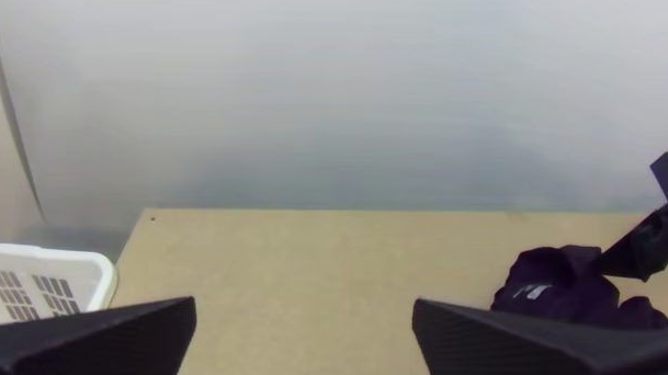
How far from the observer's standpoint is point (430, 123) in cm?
63.1

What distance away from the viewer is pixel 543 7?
0.518 m

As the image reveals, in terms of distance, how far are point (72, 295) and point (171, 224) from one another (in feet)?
0.627

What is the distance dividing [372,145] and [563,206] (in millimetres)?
468

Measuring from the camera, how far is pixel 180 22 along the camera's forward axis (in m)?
0.520

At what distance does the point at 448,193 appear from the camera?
70.7 centimetres

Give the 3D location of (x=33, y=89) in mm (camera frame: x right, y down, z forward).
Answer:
(-573, -204, 544)

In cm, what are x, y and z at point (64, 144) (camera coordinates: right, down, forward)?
(-53.1, -9.6, 61.0)

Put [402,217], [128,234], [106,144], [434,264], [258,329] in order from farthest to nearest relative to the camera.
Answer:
[128,234] > [106,144] > [402,217] > [434,264] > [258,329]

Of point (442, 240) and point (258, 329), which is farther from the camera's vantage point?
point (442, 240)

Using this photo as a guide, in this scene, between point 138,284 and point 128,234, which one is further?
point 128,234

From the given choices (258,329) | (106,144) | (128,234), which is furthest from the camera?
(128,234)

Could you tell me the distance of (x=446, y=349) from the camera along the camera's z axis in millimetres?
87

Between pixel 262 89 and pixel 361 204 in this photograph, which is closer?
pixel 262 89

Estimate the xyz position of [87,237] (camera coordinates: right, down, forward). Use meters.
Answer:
(-0.565, 0.108, 0.731)

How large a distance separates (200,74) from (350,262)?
0.378 m

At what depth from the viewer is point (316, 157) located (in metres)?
0.657

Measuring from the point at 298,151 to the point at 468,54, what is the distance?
33.5cm

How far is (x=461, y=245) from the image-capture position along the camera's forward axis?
1.669ft

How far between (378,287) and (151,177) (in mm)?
478

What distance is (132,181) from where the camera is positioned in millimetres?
663

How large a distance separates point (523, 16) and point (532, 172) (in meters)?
0.308

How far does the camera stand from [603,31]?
53.1 centimetres
